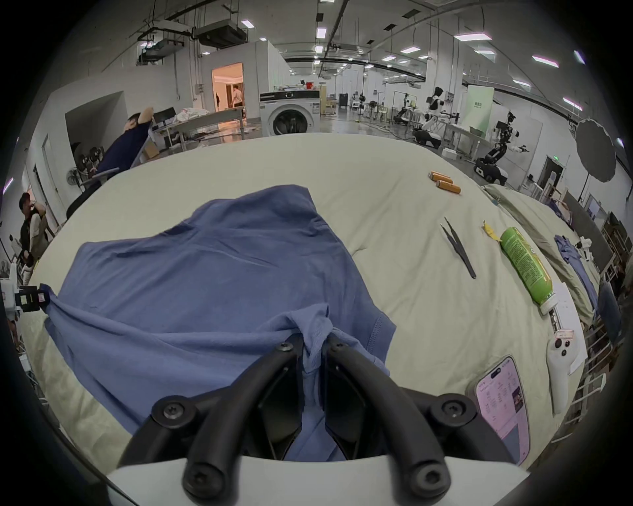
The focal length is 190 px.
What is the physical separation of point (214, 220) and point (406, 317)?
27.3cm

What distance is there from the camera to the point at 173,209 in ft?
1.049

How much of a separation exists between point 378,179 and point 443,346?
0.365 meters

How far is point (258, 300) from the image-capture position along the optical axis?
184mm

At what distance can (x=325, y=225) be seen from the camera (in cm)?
25.3

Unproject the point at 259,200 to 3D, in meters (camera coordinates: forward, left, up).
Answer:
(0.251, 0.081, 0.075)

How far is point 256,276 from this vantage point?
0.670ft

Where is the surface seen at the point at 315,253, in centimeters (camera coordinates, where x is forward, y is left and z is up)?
(22.7, 0.2, 0.0)

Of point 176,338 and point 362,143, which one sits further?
point 362,143

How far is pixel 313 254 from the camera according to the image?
226mm

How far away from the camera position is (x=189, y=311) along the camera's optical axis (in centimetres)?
17.1

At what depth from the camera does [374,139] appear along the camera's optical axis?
76.5 cm

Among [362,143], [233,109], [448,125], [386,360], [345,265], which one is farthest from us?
[448,125]

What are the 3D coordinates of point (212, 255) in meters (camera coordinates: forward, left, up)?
(0.220, 0.135, -0.002)

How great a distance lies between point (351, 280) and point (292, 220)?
0.393 feet

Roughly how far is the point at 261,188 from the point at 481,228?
46.8 cm

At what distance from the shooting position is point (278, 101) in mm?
1392

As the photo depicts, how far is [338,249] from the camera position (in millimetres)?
229

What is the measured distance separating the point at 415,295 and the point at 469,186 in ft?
1.825

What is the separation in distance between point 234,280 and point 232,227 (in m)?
0.080

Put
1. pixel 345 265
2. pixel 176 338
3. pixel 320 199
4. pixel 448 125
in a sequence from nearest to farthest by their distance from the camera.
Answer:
pixel 176 338
pixel 345 265
pixel 320 199
pixel 448 125

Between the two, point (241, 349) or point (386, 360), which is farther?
point (386, 360)

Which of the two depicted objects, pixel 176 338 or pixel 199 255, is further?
pixel 199 255
